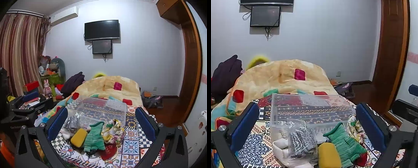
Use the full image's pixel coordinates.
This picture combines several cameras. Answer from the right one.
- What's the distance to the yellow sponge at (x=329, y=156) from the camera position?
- 20.1 cm
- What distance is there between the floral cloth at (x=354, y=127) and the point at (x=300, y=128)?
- 13.7 cm
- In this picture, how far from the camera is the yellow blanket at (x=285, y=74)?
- 81.0 cm
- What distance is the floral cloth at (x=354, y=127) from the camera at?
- 27.3 cm
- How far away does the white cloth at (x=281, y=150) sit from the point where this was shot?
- 20.8 cm
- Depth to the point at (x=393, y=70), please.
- 175.7 cm
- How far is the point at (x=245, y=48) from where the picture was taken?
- 133.2 cm
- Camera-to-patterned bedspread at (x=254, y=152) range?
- 22.6 cm
